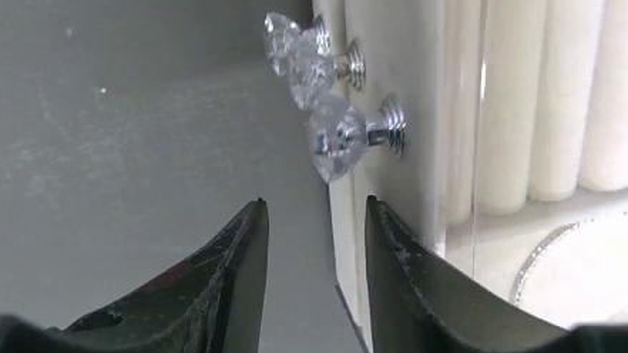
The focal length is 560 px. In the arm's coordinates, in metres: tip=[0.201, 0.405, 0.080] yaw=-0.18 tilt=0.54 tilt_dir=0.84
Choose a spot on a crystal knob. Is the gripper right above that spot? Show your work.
Crystal knob: at (342, 133)
Where the gripper would land: (266, 122)
Error right in the picture ≈ 0.005 m
Error up in the picture ≈ 0.024 m
Picture right, in the arm's axes = (cos(yaw), sin(yaw)) = (cos(-0.18), sin(-0.18)) = (0.984, -0.179)
Picture up, in the arm's axes = (-sin(yaw), cos(yaw)) = (0.179, 0.984)
Move = error right * picture right + error up * picture up = 0.005 * (0.984, -0.179) + 0.024 * (0.179, 0.984) = (0.009, 0.023) m
New position = tip + move = (0.201, 0.405) + (0.009, 0.023) = (0.210, 0.428) m
Distance to move = sqrt(0.009^2 + 0.023^2) = 0.025 m
Lined up (within 0.02 m)? 0.025 >= 0.02, so no
